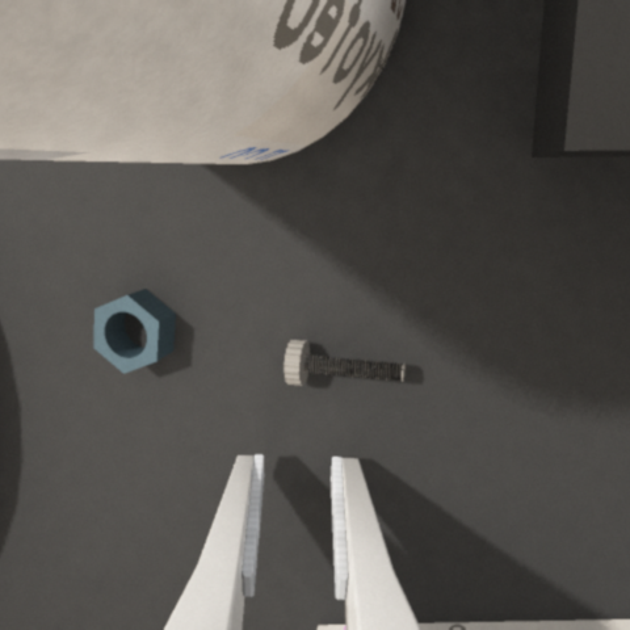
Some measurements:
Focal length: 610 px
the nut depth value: 143 mm.
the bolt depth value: 128 mm.
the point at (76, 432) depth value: 158 mm.
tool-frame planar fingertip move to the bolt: Right 5 mm, up 23 mm.
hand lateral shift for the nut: Left 42 mm.
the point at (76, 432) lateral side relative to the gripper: Left.
